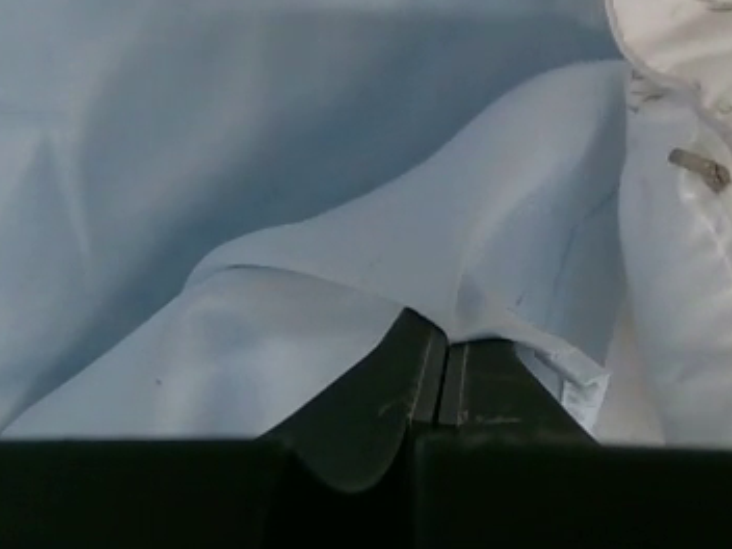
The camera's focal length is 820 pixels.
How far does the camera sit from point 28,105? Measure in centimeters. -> Approximately 28.0 cm.
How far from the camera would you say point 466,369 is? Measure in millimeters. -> I'd say 101 mm.
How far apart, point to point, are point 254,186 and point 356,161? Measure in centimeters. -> About 4.4 cm.
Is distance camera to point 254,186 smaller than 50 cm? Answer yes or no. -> Yes.
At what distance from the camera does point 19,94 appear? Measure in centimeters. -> It's 27.7 cm away.
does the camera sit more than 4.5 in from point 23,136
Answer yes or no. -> Yes.
